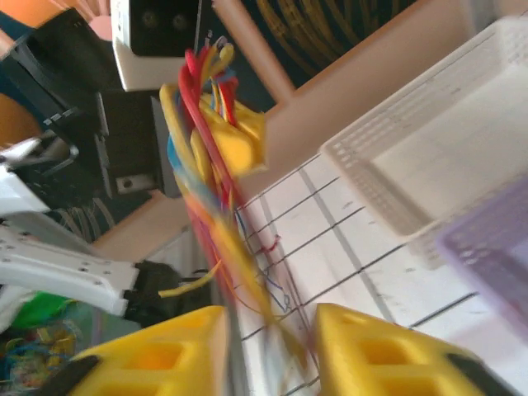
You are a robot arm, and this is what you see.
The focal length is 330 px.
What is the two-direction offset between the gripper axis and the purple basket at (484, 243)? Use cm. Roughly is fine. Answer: 23 to the right / 12 down
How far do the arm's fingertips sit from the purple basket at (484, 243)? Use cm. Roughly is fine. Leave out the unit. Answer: 33
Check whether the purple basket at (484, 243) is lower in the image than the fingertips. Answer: no
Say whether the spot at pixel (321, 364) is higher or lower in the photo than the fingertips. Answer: lower
